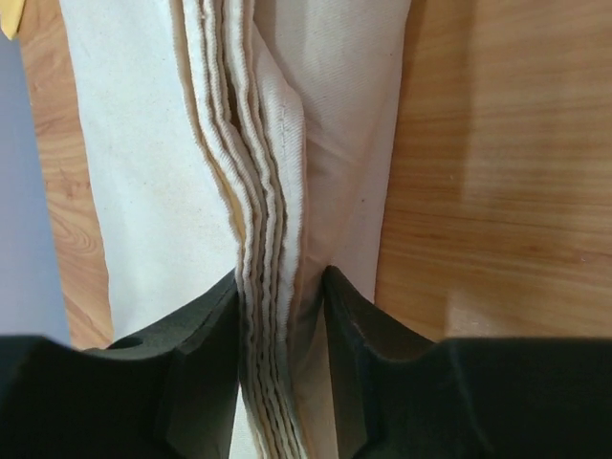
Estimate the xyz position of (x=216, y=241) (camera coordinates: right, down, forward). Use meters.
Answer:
(-0.038, 0.006, 0.164)

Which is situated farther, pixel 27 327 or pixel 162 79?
pixel 27 327

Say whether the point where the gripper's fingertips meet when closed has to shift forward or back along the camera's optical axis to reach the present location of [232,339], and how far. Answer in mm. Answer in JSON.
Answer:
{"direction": "back", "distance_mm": 31}

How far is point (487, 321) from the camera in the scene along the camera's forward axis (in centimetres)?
13.6

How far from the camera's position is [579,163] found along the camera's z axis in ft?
0.358

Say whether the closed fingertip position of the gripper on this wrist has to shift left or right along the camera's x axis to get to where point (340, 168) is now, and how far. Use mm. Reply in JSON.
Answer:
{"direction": "right", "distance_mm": 19}

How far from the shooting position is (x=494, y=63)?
4.71 inches

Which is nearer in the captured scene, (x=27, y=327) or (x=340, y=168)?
(x=340, y=168)

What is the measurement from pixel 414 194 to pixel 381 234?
0.023 metres

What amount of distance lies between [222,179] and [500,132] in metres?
0.092

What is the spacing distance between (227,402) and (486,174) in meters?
0.113

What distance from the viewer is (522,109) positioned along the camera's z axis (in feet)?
0.383

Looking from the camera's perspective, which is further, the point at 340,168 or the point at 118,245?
the point at 118,245

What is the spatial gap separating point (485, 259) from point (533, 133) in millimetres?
45

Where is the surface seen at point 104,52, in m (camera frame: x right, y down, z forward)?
(-0.101, -0.089, 0.187)

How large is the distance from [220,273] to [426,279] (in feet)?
0.290

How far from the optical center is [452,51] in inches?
5.02

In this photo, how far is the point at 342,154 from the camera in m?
0.122

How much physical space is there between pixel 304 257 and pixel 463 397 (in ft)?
0.273

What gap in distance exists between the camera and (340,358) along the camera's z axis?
0.344ft

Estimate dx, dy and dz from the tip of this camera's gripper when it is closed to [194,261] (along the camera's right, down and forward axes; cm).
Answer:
(-4.5, -0.3, 2.8)

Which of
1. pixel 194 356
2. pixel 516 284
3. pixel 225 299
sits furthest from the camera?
pixel 516 284

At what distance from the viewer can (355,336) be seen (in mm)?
82

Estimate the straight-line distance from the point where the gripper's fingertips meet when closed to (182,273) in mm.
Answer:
66

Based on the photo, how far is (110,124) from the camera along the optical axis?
0.653ft

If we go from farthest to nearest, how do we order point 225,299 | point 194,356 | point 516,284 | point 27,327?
point 27,327 → point 516,284 → point 225,299 → point 194,356

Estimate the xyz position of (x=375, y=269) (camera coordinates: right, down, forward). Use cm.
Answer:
(3.1, 1.8, 15.8)
